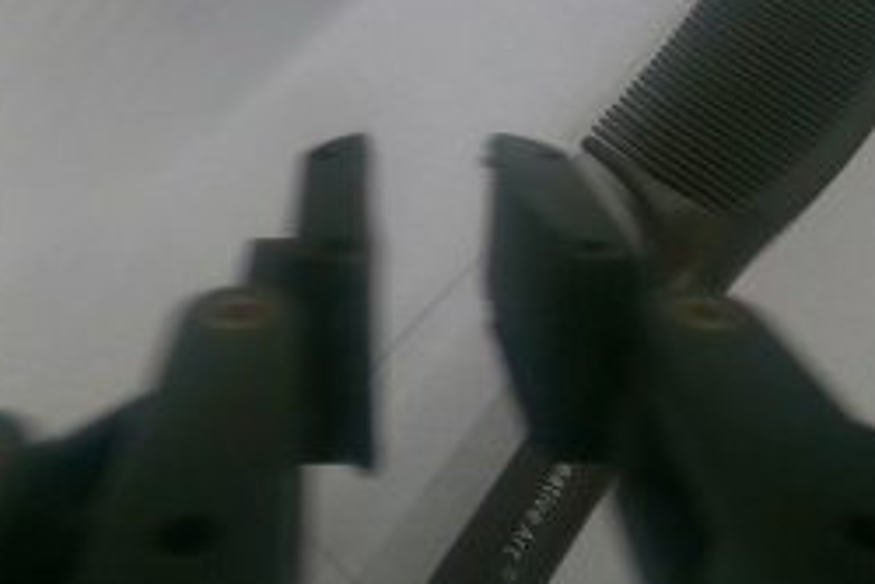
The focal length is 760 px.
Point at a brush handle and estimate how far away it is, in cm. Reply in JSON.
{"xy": [491, 578], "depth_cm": 13.9}
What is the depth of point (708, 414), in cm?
6.7
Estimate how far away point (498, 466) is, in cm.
16.2
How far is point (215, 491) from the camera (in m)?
0.060
